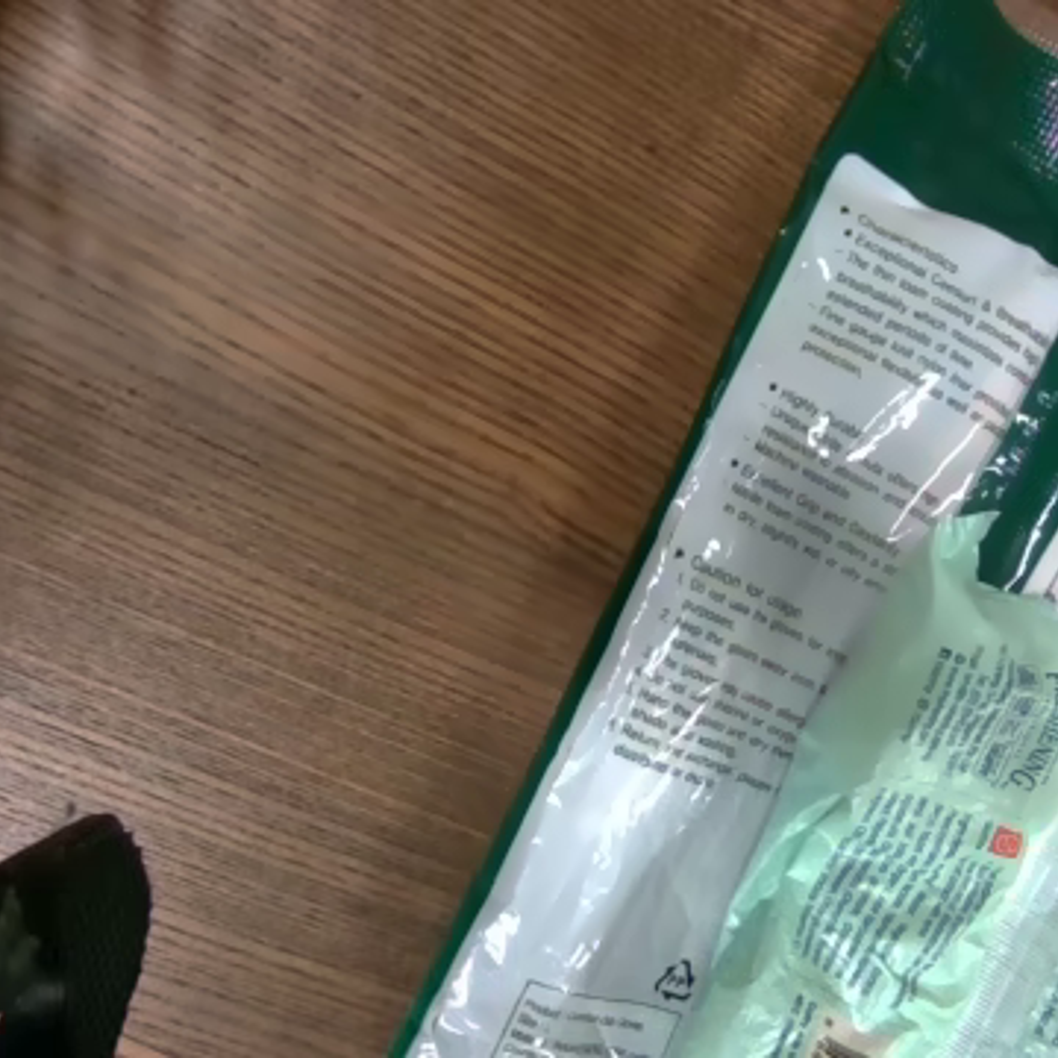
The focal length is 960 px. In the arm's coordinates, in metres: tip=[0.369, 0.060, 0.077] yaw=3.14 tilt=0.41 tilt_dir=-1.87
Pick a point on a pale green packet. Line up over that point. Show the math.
Pale green packet: at (1003, 736)
Spot straight below the gripper: (581, 678)
Gap right in the picture ≈ 0.065 m
Gap up in the picture ≈ -0.002 m
Picture right, in the arm's axes = (cos(yaw), sin(yaw)) = (cos(3.14), sin(3.14)) = (-1.000, 0.002)
Picture up, in the arm's axes = (-sin(yaw), cos(yaw)) = (-0.002, -1.000)
Move = gap right * picture right + gap up * picture up = 0.065 * (-1.000, 0.002) + (-0.002) * (-0.002, -1.000) = (-0.065, 0.002) m
New position = tip + move = (0.369, 0.060) + (-0.065, 0.002) = (0.304, 0.062) m
Distance to move = sqrt((-0.065)^2 + 0.002^2) = 0.065 m
Lined up before the move (within 0.02 m)? 0.065 >= 0.02, so no
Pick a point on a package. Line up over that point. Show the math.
Package: at (1009, 174)
Spot straight below the gripper: (581, 678)
Gap right in the picture ≈ 0.080 m
Gap up in the picture ≈ 0.096 m
Picture right, in the arm's axes = (cos(yaw), sin(yaw)) = (cos(3.14), sin(3.14)) = (-1.000, 0.002)
Picture up, in the arm's axes = (-sin(yaw), cos(yaw)) = (-0.002, -1.000)
Move = gap right * picture right + gap up * picture up = 0.080 * (-1.000, 0.002) + 0.096 * (-0.002, -1.000) = (-0.080, -0.096) m
New position = tip + move = (0.369, 0.060) + (-0.080, -0.096) = (0.289, -0.036) m
Distance to move = sqrt((-0.080)^2 + (-0.096)^2) = 0.125 m
Lined up before the move (within 0.02 m)? 0.125 >= 0.02, so no
